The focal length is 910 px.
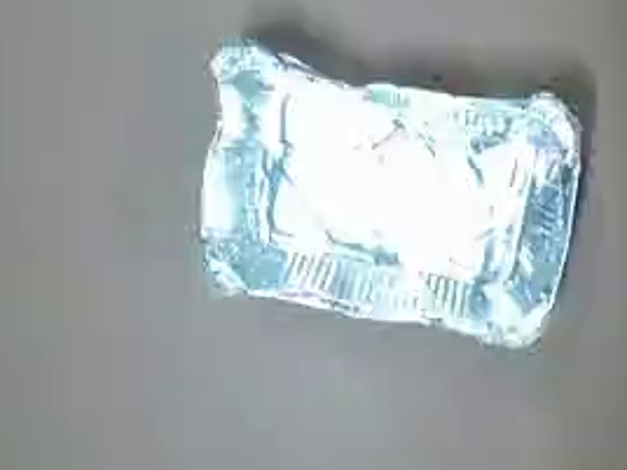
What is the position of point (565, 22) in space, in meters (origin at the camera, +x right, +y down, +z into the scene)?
(0.156, -0.133, 0.557)

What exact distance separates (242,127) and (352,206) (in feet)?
0.268

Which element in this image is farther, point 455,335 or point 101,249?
point 101,249

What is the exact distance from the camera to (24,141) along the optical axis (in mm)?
645

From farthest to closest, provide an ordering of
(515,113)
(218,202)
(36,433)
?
(36,433), (218,202), (515,113)

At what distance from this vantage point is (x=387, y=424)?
63.0 centimetres

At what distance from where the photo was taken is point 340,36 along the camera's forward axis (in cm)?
58.8

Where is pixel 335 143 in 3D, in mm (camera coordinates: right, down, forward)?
(15, -55, 573)

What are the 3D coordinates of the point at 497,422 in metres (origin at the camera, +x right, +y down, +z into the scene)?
(0.127, 0.130, 0.613)

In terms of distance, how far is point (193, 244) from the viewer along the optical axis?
635 mm

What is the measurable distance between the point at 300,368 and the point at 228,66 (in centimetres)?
20.7

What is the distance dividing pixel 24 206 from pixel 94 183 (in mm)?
52

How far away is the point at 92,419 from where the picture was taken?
675mm

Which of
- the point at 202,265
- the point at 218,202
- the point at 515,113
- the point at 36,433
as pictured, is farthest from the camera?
the point at 36,433

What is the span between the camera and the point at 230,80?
566 millimetres

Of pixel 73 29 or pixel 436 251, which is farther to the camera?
pixel 73 29

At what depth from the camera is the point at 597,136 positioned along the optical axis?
0.565m

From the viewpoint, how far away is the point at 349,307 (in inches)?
23.20

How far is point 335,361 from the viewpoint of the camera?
630 millimetres

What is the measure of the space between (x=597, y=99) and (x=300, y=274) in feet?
0.717

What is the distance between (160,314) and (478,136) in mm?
252

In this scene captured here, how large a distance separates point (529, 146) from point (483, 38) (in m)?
0.075

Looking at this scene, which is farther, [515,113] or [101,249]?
[101,249]
